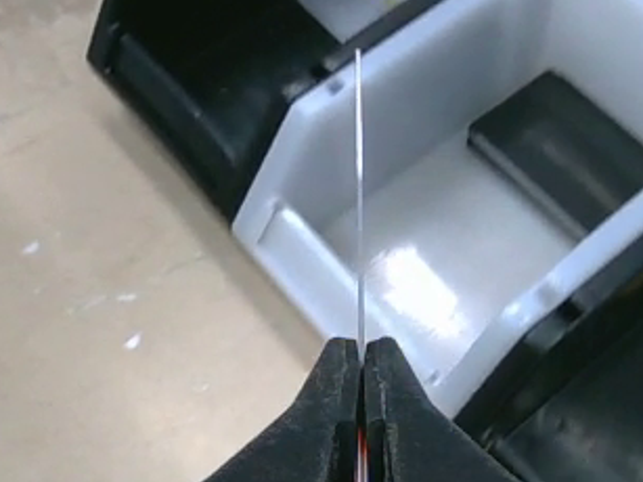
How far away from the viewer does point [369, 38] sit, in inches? 12.5
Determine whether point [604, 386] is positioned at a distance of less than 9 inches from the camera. no
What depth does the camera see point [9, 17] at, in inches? 18.0
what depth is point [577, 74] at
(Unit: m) 0.369
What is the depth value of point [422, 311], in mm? 344
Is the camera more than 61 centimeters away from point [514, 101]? no
